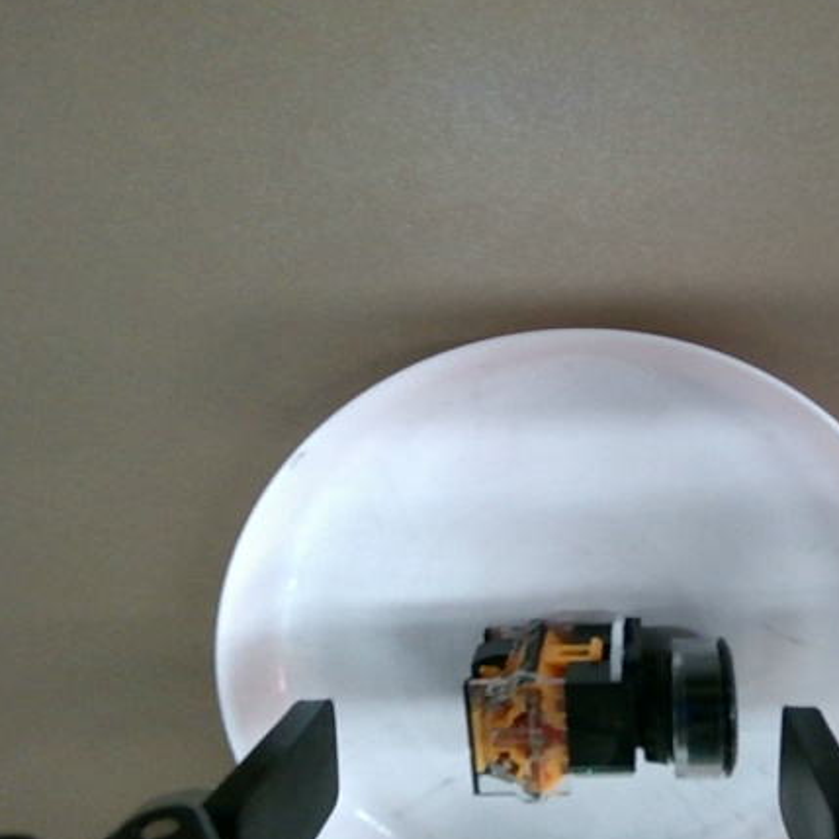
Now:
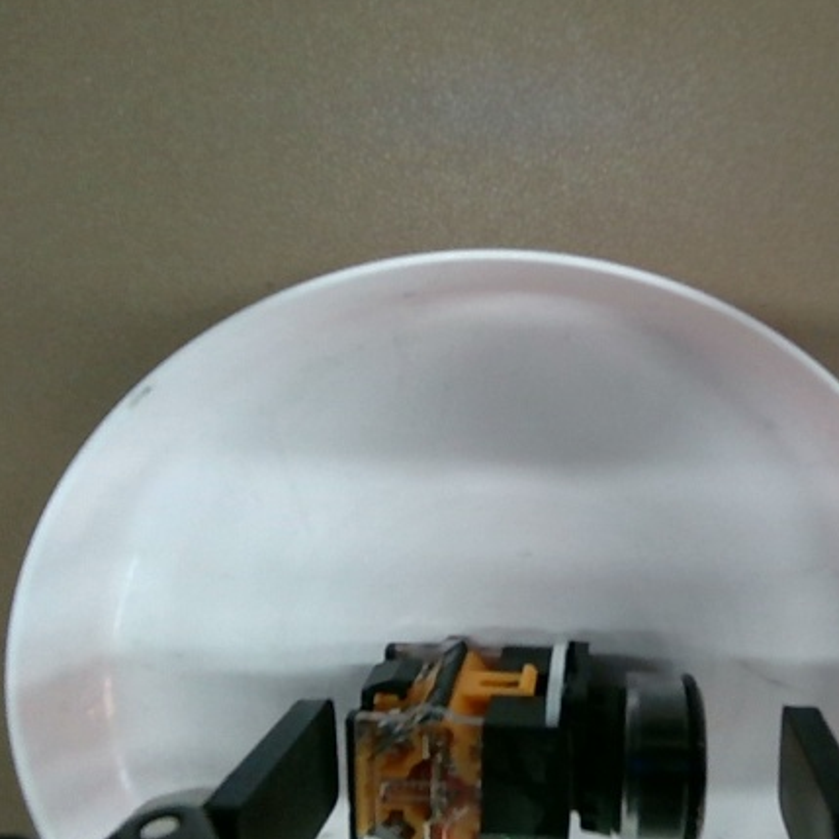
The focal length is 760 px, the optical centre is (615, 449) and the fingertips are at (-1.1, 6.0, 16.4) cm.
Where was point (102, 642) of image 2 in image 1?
[275, 641]
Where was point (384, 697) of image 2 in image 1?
[488, 668]
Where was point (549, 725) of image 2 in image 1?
[614, 681]
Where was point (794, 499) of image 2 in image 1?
[794, 494]
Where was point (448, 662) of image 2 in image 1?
[533, 639]
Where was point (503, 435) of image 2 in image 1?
[561, 460]
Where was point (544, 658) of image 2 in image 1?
[607, 632]
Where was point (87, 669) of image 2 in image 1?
[267, 662]
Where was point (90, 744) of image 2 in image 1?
[273, 715]
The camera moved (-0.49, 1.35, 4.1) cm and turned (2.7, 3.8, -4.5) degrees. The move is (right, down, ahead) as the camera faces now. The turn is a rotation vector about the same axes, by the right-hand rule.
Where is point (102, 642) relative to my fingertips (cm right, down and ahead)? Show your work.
Match in image 1: (275, 641)
Lens distortion: small
With the camera's turn undone = (275, 641) rotated by (-2.7, -3.8, 4.5) degrees = (191, 656)
Disparity in x = 191 - 102 = 89 px
Pixels from centre = 191 - 615 = -424 px
Depth = (focal length * move right - pixels from centre * move ahead) / disparity = (760 * (-0.49) - (-424) * 4.1) / 89 = (-372.4 - (-1738.4)) / 89 = 1366 / 89 = 15.3 cm
Right of the camera = (x - centre x) * depth / focal length = (102 - 615) * 15.3 / 760 = -10.3 cm
Down from the camera = (y - centre y) * depth / focal length = (642 - 449) * 15.3 / 760 = 3.9 cm
Offset = (right, down, depth) - fingertips = (-10.3, 3.9, 15.3) - (-1.1, 6.0, 16.4) = (-9.2, -2.1, -1.1) cm
Between the fingers? no
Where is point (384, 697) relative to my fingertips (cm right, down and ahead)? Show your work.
Match in image 1: (488, 668)
Lens distortion: small, but the parallax is too slight for a reliable depth
Estimated depth ≈ 14.5 cm
Right of the camera = (x - centre x) * depth / focal length = (384 - 615) * 14.5 / 760 = -4.4 cm
Down from the camera = (y - centre y) * depth / focal length = (697 - 449) * 14.5 / 760 = 4.7 cm
Offset = (right, down, depth) - fingertips = (-4.4, 4.7, 14.5) - (-1.1, 6.0, 16.4) = (-3.3, -1.3, -1.9) cm
Between the fingers? maybe
